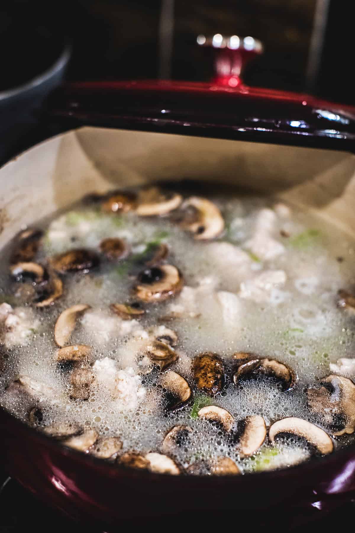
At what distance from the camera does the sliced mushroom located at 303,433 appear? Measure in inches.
Along the camera's viewing axis, the sliced mushroom located at 303,433 is 16.8 in out.
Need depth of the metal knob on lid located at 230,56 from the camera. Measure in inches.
Judging by eye, the metal knob on lid located at 230,56 is 22.2 in from the camera.
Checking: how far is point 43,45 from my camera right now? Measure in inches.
Point 43,45 is at a depth of 29.6 in.
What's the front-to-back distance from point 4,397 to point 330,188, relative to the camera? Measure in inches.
The difference in camera distance, point 330,188 minus point 4,397, is 5.3 in.
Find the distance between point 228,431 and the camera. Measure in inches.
Point 228,431 is at a depth of 16.9 in.
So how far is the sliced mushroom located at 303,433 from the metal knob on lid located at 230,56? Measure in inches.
Taking depth into account, the sliced mushroom located at 303,433 and the metal knob on lid located at 230,56 are 11.8 in apart.
